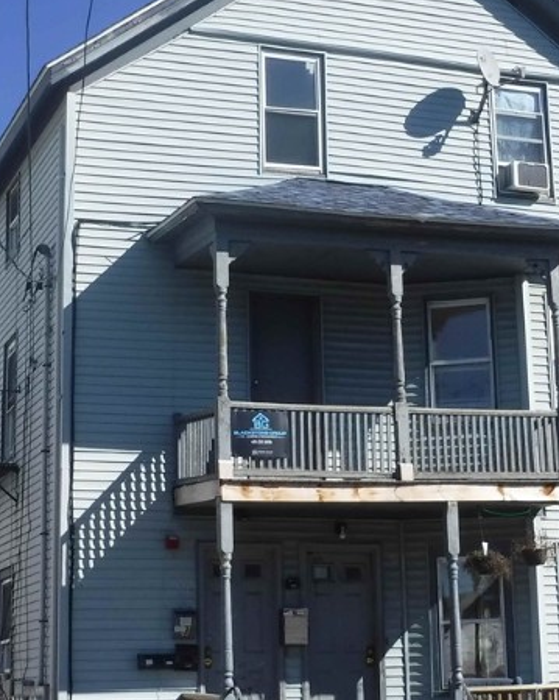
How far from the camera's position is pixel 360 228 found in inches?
678

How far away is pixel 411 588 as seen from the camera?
1849 centimetres

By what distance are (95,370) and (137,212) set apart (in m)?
2.10

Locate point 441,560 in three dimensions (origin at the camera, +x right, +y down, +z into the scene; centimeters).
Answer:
(203, 263, 1850)

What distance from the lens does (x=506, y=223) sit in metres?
17.5

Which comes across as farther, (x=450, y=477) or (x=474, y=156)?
(x=474, y=156)

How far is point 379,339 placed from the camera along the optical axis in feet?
62.4

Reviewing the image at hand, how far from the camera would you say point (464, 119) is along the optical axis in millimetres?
20227

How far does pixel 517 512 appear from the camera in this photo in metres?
17.9

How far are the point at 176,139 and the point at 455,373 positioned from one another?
4.66 metres

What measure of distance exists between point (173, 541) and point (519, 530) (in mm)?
4338

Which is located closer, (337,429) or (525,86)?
(337,429)

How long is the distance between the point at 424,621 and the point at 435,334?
365cm

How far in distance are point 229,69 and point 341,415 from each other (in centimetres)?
501

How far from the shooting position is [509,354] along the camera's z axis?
1889 centimetres

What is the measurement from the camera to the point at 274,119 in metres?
19.4

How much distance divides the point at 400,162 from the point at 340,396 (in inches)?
134

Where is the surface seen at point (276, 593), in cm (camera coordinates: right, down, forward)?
(-4, 299, 1822)

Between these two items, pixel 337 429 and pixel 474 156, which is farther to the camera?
pixel 474 156

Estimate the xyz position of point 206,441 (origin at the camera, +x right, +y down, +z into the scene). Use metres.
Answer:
(-0.84, 1.05, 16.91)

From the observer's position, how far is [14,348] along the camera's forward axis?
20440 millimetres
